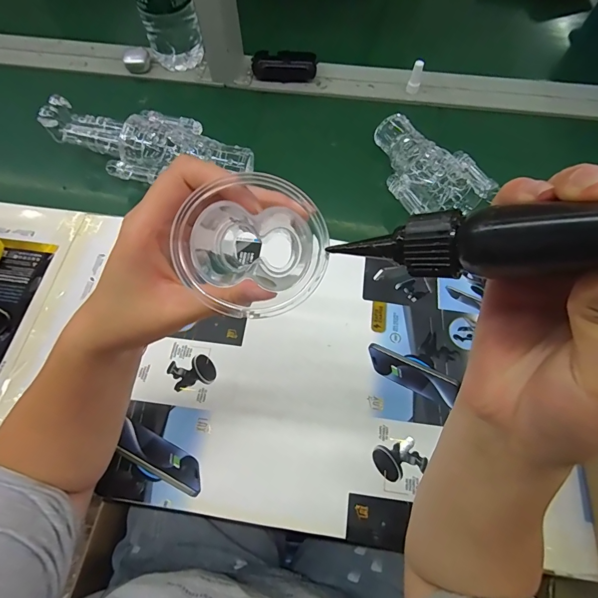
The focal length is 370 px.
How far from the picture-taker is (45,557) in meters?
0.261

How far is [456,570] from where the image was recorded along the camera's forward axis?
0.259 meters

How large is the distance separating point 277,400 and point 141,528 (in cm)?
24.5

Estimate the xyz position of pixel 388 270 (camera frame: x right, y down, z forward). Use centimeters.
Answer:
(11.8, -3.8, 48.6)

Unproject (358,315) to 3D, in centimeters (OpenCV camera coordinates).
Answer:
(7.4, 2.1, 45.7)

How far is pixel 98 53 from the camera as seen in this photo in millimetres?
682

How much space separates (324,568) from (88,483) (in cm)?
32.2

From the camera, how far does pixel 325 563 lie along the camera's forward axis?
0.486 metres

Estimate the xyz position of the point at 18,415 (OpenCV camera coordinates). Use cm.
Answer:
(-22.1, 9.2, 29.2)

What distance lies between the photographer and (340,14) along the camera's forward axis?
0.822 meters

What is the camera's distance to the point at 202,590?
0.302 meters

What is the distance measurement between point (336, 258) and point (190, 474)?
0.981 feet

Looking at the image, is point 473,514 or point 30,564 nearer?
point 473,514

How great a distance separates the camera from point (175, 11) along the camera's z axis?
0.580 metres

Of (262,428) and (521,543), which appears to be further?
(262,428)

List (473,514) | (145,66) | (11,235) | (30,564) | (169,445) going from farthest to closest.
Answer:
(145,66)
(11,235)
(169,445)
(30,564)
(473,514)

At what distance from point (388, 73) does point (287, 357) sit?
0.536 meters

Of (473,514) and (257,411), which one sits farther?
(257,411)

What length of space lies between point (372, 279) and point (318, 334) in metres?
0.105

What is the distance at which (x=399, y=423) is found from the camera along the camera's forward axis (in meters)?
0.401

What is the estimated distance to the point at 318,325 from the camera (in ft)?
1.458

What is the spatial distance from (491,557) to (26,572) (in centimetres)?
30.5

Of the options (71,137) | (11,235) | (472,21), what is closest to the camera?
(11,235)
